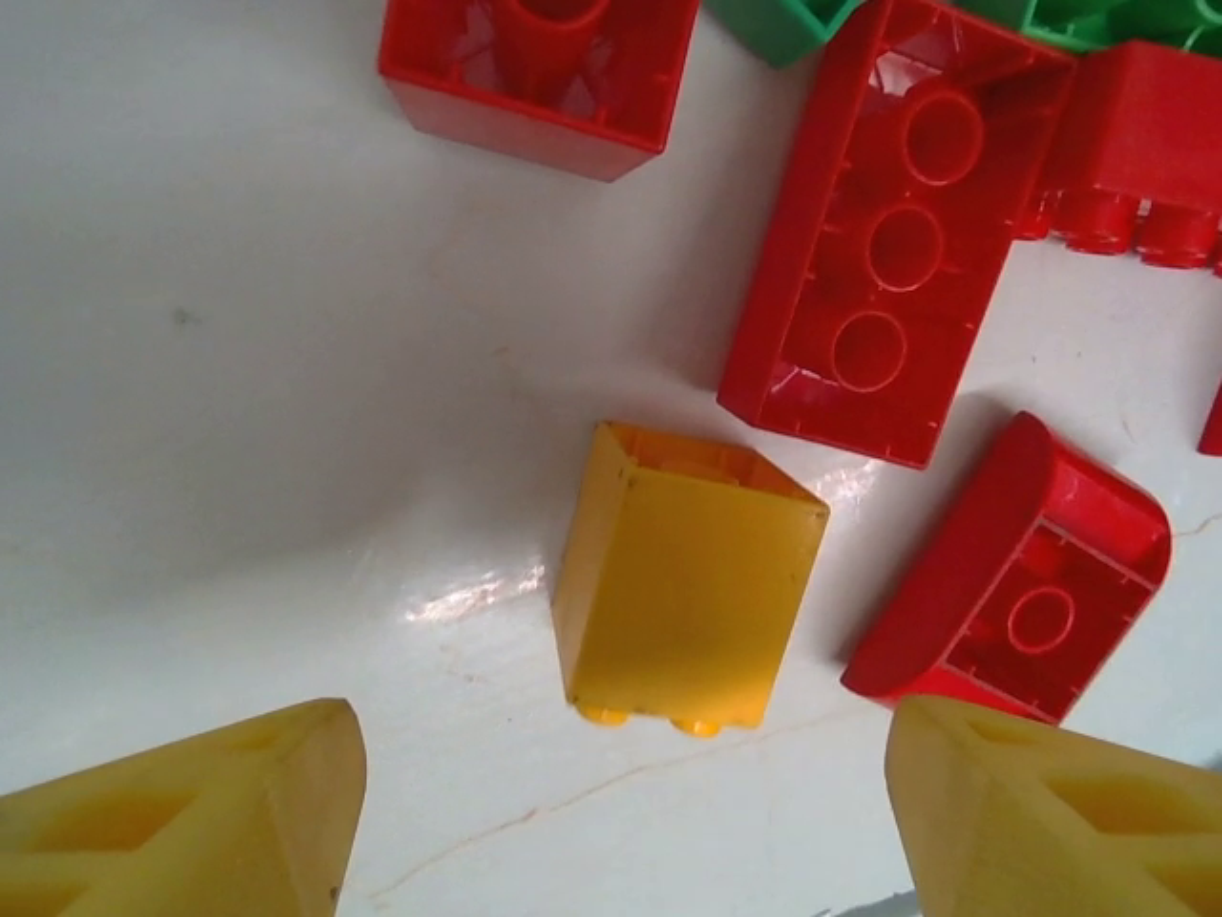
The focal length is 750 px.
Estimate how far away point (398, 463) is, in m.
0.130
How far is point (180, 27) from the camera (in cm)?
10.8
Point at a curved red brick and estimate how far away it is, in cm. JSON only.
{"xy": [1012, 602], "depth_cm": 13.1}
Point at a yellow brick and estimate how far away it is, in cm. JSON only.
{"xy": [682, 574], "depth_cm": 10.8}
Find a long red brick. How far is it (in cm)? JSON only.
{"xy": [888, 230], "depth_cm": 11.3}
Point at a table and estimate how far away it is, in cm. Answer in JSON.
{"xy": [230, 383], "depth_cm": 12.2}
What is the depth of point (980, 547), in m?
0.132
